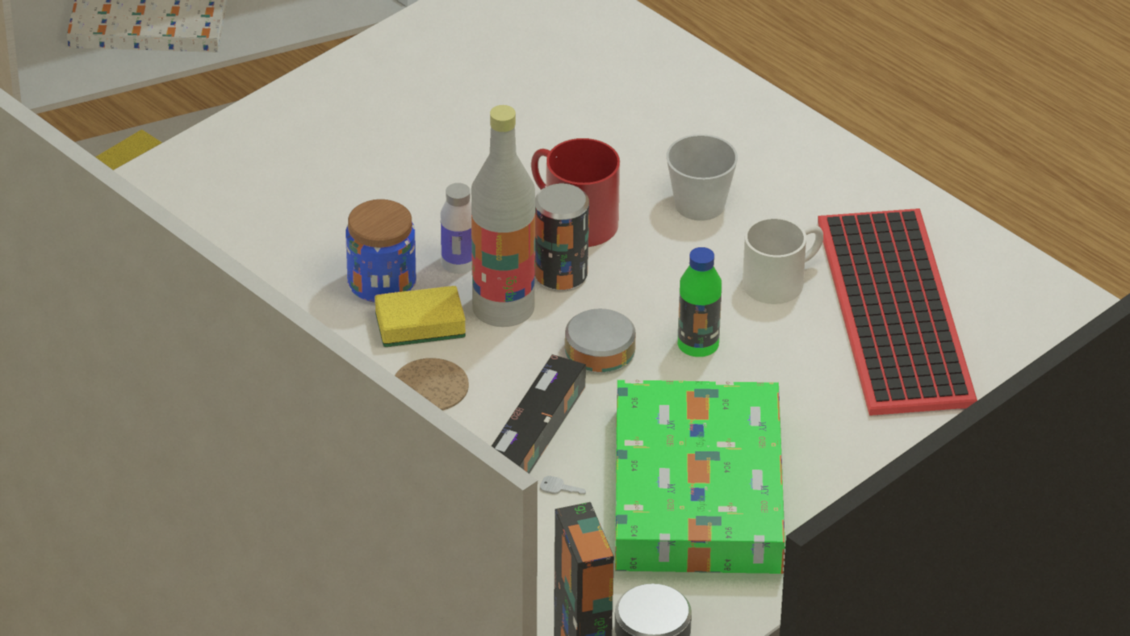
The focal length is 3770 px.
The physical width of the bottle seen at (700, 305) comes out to 0.05 m.
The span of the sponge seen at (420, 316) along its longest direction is 0.10 m.
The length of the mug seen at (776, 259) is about 0.11 m.
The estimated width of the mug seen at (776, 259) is 0.08 m.
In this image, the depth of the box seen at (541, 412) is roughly 4.40 m.
